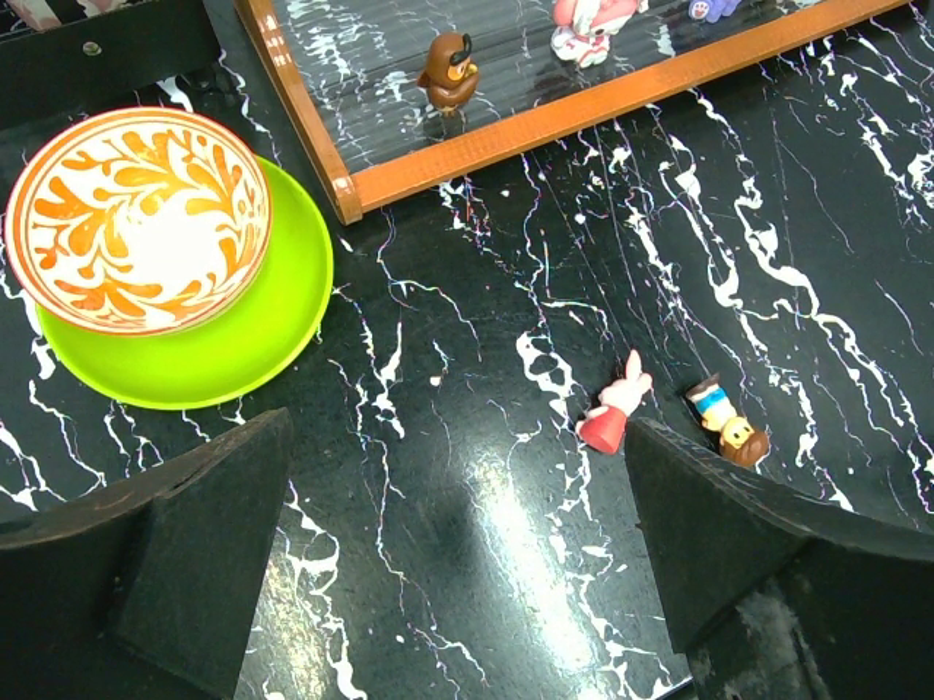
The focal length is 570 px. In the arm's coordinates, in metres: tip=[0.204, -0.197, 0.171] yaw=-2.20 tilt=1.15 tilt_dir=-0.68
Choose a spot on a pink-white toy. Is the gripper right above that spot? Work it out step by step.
Pink-white toy: at (601, 429)
Where the gripper would land: (430, 473)
Error right in the image ≈ 0.089 m
Error up in the image ≈ 0.023 m
Image right, in the arm's axes = (cos(yaw), sin(yaw)) = (cos(-2.20), sin(-2.20)) = (-0.589, -0.808)
Image up, in the arm's axes = (-sin(yaw), cos(yaw)) = (0.808, -0.589)
Move = error right × image right + error up × image up = 0.089 × (-0.589, -0.808) + 0.023 × (0.808, -0.589) = (-0.034, -0.085) m
New position = tip + move = (0.204, -0.197) + (-0.034, -0.085) = (0.170, -0.282) m
Length of the move = √((-0.034)² + (-0.085)²) = 0.092 m
Lined up (within 0.02 m)? 0.092 ≥ 0.02, so no
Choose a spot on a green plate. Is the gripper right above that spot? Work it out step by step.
Green plate: at (206, 365)
Where the gripper would land: (430, 473)
Error right in the image ≈ -0.120 m
Error up in the image ≈ 0.053 m
Image right, in the arm's axes = (cos(yaw), sin(yaw)) = (cos(-2.20), sin(-2.20)) = (-0.589, -0.808)
Image up, in the arm's axes = (-sin(yaw), cos(yaw)) = (0.808, -0.589)
Move = error right × image right + error up × image up = -0.120 × (-0.589, -0.808) + 0.053 × (0.808, -0.589) = (0.114, 0.066) m
New position = tip + move = (0.204, -0.197) + (0.114, 0.066) = (0.318, -0.131) m
Length of the move = √(0.114² + 0.066²) = 0.132 m
Lined up (within 0.02 m)? 0.132 ≥ 0.02, so no
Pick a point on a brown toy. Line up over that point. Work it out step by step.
Brown toy: at (448, 79)
Where the gripper would land: (430, 473)
Error right in the image ≈ 0.001 m
Error up in the image ≈ 0.203 m
Image right, in the arm's axes = (cos(yaw), sin(yaw)) = (cos(-2.20), sin(-2.20)) = (-0.589, -0.808)
Image up, in the arm's axes = (-sin(yaw), cos(yaw)) = (0.808, -0.589)
Move = error right × image right + error up × image up = 0.001 × (-0.589, -0.808) + 0.203 × (0.808, -0.589) = (0.163, -0.120) m
New position = tip + move = (0.204, -0.197) + (0.163, -0.120) = (0.367, -0.317) m
Length of the move = √(0.163² + (-0.120)²) = 0.202 m
Already lined up (within 0.02 m)? 0.202 ≥ 0.02, so no
